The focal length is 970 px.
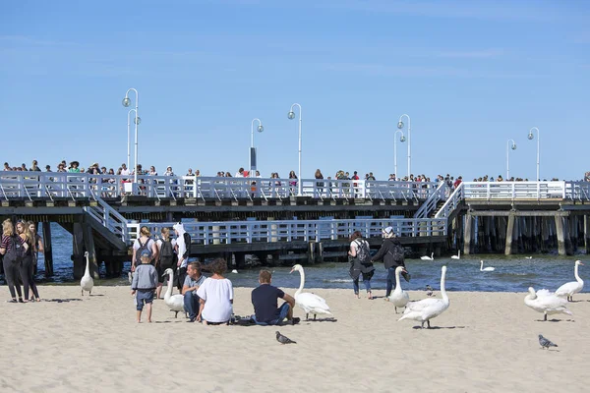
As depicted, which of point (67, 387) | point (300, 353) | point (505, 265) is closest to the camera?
point (67, 387)

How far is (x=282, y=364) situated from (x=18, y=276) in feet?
29.7

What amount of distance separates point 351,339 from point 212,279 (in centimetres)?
245

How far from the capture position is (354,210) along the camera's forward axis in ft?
160

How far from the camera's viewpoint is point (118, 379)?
1127 centimetres

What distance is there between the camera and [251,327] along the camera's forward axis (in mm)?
15812

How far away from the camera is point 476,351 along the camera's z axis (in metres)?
14.0

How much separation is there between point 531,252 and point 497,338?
3798 centimetres

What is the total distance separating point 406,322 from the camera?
1717 centimetres

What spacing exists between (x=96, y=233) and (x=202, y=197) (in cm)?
870

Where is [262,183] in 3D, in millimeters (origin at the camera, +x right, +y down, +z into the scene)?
(-1617, -652, 47844)

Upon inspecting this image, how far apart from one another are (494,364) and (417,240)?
109 feet

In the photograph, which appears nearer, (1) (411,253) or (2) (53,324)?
(2) (53,324)

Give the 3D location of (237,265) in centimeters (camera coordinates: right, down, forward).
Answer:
(-222, 267, 3753)

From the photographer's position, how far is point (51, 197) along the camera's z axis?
33.7 m

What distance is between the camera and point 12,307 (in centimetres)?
1867

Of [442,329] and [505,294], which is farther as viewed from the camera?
[505,294]

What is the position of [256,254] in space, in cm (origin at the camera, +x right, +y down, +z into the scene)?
(-177, 266, 4434)

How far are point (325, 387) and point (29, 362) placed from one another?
3865 mm

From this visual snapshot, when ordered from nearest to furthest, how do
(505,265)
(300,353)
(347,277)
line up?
1. (300,353)
2. (347,277)
3. (505,265)

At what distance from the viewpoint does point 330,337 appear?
1512 centimetres

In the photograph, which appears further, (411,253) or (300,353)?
(411,253)

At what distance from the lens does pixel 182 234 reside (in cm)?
2017
